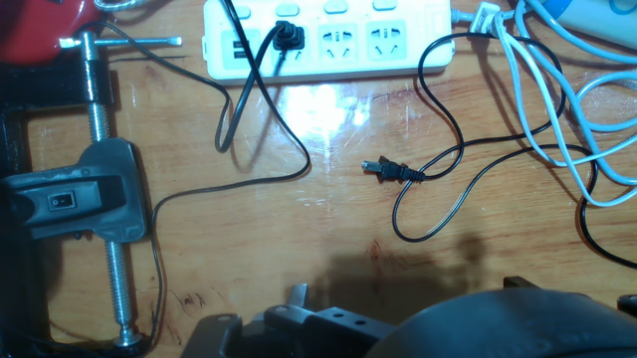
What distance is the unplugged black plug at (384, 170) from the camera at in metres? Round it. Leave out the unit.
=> 0.40
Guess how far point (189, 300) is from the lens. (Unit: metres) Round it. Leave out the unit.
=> 0.43
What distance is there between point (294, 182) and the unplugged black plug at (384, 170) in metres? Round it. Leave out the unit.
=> 0.09
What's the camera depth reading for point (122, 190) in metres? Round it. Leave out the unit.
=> 0.40
